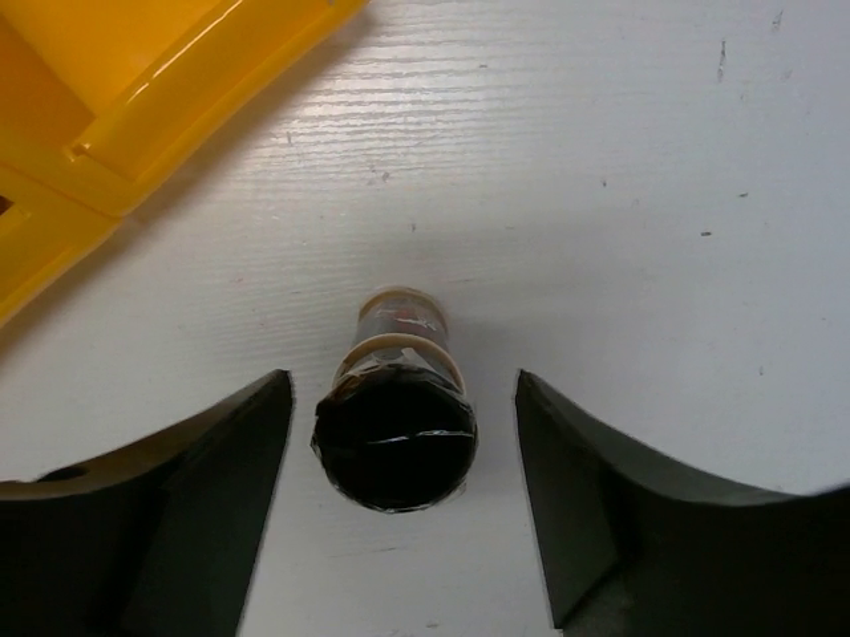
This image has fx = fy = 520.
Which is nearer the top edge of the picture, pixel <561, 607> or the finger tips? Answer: The finger tips.
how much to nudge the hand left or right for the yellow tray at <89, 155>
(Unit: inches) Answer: Left by 3.8 in.
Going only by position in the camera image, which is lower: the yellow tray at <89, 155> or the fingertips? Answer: The fingertips.
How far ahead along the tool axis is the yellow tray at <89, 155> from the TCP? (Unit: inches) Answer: 2.3 in.
